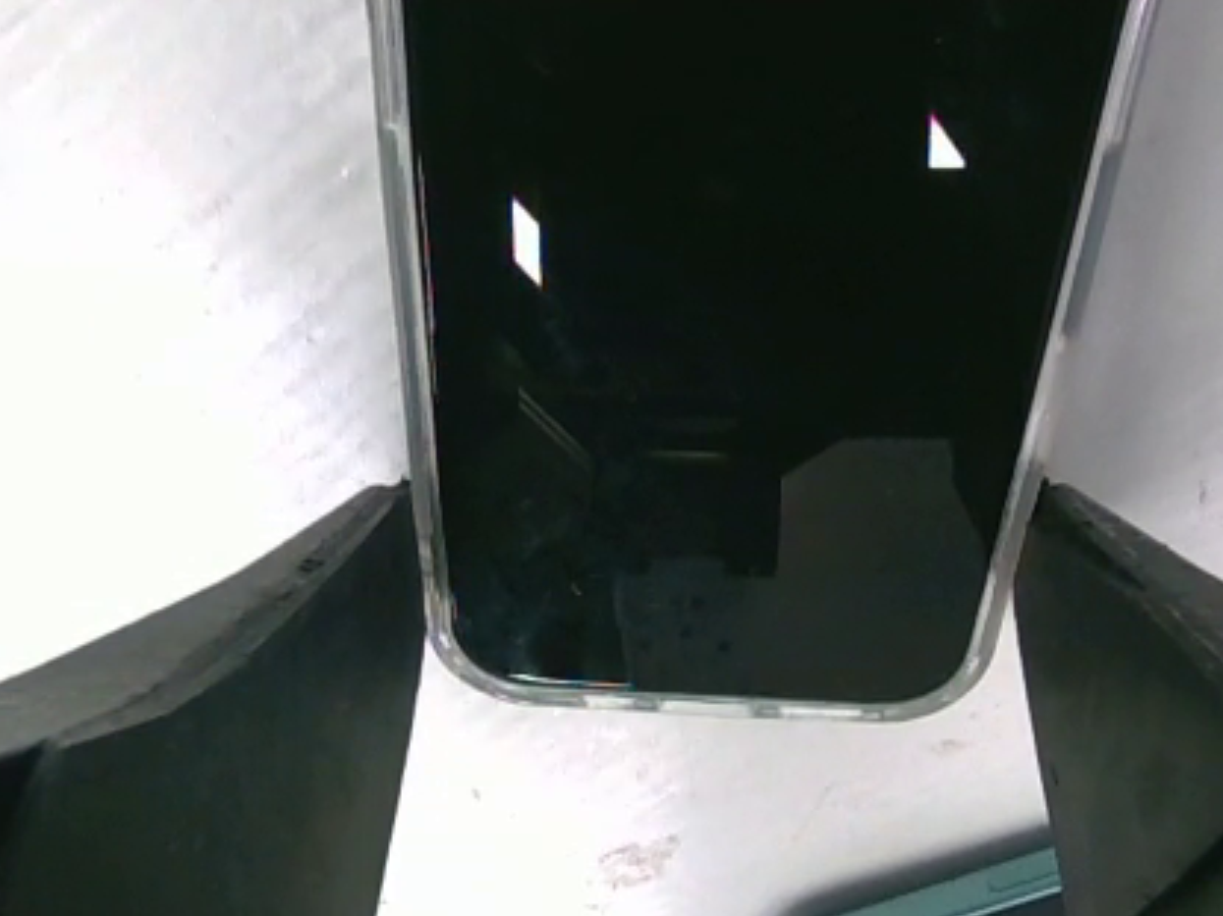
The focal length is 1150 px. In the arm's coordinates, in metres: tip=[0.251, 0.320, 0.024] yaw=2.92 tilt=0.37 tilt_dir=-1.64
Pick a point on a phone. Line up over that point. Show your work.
Phone: pixel (761, 16)
Where the gripper would land: (723, 506)
Error right in the image ≈ 0.004 m
Error up in the image ≈ 0.065 m
Image right, in the arm's axes = (cos(yaw), sin(yaw)) = (cos(2.92), sin(2.92)) = (-0.976, 0.220)
Image up, in the arm's axes = (-sin(yaw), cos(yaw)) = (-0.220, -0.976)
Move = error right × image right + error up × image up = 0.004 × (-0.976, 0.220) + 0.065 × (-0.220, -0.976) = (-0.018, -0.063) m
Target = tip + move = (0.251, 0.320) + (-0.018, -0.063) = (0.233, 0.257) m
Distance to move = √((-0.018)² + (-0.063)²) = 0.066 m
Already lined up (within 0.02 m)? 0.066 ≥ 0.02, so no
